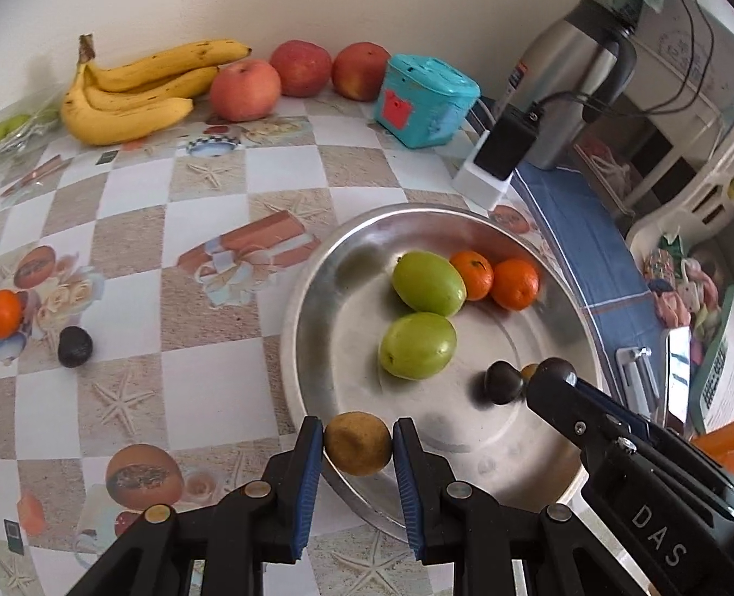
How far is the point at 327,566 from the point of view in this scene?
0.140 metres

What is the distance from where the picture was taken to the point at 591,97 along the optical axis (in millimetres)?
226

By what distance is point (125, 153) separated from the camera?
242mm

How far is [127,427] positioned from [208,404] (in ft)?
0.182

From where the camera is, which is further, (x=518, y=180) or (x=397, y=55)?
(x=518, y=180)

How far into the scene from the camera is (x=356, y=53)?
314 millimetres

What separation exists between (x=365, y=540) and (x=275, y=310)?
15.1 cm

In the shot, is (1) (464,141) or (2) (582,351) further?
(1) (464,141)

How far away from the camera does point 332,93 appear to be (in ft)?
1.182

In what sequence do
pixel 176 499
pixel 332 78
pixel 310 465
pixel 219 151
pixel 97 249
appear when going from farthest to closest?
pixel 332 78, pixel 219 151, pixel 97 249, pixel 176 499, pixel 310 465

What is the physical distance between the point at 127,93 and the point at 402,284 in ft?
1.214

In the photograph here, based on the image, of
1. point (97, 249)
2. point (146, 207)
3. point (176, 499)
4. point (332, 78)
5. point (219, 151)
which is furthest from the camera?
point (332, 78)

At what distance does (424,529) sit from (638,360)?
13.15 inches

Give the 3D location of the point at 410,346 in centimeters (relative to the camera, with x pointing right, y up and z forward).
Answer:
(2.4, -2.7, 18.3)

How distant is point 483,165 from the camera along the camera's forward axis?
0.289 m

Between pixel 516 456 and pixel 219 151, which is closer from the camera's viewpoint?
pixel 516 456

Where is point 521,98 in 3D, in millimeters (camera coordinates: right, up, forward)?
(198, 263, 344)

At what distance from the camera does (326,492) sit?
6.38 inches

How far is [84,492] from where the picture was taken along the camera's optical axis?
11.9cm

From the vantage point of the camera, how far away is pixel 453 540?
5.8cm

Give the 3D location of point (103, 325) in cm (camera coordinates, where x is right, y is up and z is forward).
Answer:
(-17.5, -1.2, 17.2)

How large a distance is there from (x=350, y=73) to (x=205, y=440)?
1.259ft

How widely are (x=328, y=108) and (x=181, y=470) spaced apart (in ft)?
1.212
